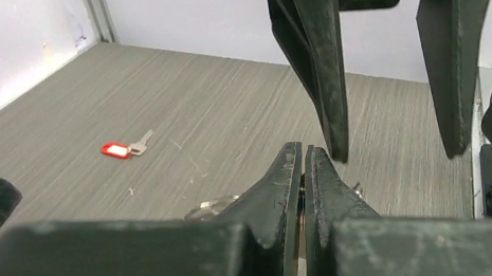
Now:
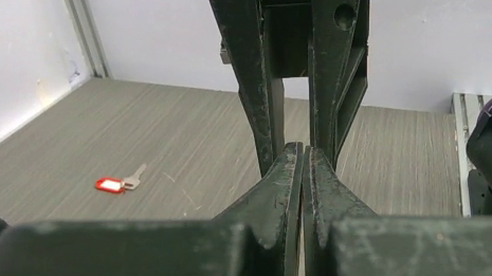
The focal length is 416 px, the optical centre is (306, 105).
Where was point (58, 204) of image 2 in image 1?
[65, 168]
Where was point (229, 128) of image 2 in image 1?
[236, 96]
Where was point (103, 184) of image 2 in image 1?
[109, 149]
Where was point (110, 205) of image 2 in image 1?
[116, 171]
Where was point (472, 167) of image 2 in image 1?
[485, 142]
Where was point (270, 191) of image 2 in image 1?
on the gripper
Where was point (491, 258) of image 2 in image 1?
on the gripper
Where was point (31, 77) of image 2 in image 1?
[37, 40]
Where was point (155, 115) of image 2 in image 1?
[161, 81]
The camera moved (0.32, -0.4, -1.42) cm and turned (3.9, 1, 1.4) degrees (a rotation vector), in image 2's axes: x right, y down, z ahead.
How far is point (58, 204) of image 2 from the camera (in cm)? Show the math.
In image 1: (65, 168)
Lens distortion: small
With the camera's turn undone = (65, 168) rotated by (-3.9, -1, -1.4) degrees = (54, 204)
Parallax in x = 54 - 58 = -4 px, too small to triangulate
Depth by eye ~ 53.9 cm
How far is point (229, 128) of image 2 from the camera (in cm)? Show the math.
In image 1: (236, 96)
Lens distortion: small
With the camera's turn undone = (236, 96) rotated by (-3.9, -1, -1.4) degrees = (229, 126)
Parallax in y = 126 - 128 = -2 px, too small to triangulate
Depth by eye ~ 67.3 cm
